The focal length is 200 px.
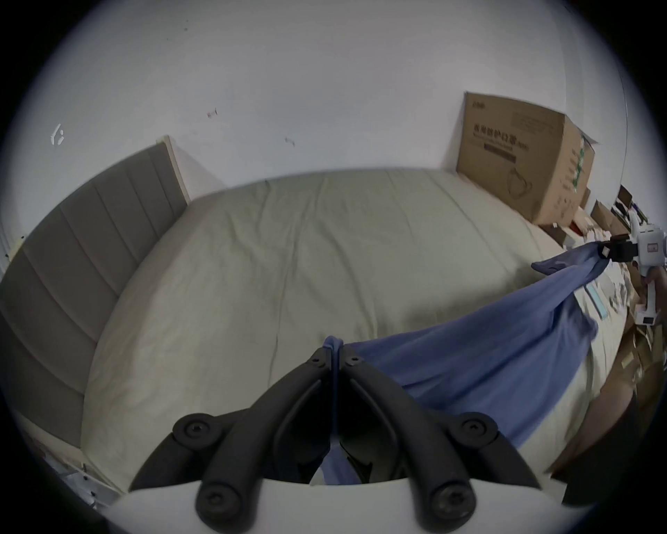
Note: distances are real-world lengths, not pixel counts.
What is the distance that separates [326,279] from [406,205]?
38.0 centimetres

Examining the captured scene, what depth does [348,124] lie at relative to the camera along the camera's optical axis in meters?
0.747

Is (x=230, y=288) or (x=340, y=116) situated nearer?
(x=230, y=288)

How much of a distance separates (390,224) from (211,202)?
73.4 cm

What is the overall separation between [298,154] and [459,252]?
786 mm

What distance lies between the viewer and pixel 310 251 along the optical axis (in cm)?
41.9

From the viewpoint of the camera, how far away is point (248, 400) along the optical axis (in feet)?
0.677

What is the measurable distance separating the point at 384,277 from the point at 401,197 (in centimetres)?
38.1

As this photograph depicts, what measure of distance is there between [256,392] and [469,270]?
1.449 ft

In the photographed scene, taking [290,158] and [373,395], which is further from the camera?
[290,158]

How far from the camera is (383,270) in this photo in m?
0.368

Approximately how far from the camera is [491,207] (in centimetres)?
58.6

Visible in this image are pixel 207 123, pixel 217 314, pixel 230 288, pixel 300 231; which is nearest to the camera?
pixel 217 314

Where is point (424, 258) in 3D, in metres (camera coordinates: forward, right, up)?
(0.387, 0.191, 0.020)

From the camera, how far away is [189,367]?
233 mm

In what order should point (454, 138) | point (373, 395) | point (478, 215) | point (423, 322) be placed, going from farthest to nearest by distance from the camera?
point (454, 138), point (478, 215), point (423, 322), point (373, 395)

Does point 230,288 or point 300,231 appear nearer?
point 230,288

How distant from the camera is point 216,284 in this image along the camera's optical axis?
14.29 inches

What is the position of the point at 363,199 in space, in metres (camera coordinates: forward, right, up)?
(0.600, 0.094, 0.216)

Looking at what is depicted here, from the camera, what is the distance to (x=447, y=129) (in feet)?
2.550

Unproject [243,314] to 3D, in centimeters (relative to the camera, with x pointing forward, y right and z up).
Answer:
(30.9, -15.4, -7.9)

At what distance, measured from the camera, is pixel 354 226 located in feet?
1.582

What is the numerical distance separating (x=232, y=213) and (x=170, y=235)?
266 millimetres
